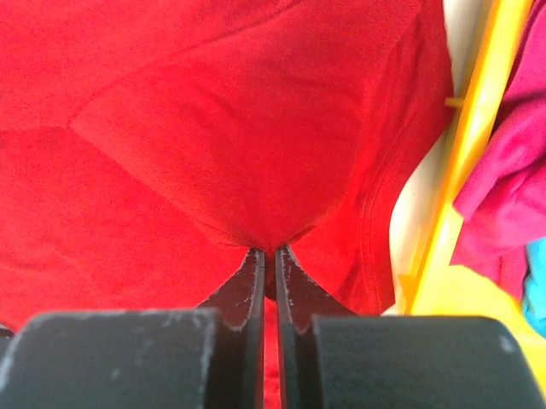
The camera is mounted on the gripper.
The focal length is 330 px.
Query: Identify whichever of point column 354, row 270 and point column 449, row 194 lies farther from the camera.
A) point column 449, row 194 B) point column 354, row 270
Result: B
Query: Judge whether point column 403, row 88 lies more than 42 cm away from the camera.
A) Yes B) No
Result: B
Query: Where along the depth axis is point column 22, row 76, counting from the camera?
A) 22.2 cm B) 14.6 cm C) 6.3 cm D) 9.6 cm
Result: A
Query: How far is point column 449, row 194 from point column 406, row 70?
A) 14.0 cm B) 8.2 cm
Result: B
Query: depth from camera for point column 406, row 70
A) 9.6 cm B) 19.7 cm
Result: B
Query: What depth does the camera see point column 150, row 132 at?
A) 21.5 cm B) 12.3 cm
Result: A
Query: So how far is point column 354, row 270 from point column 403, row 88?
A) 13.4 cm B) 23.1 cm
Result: A
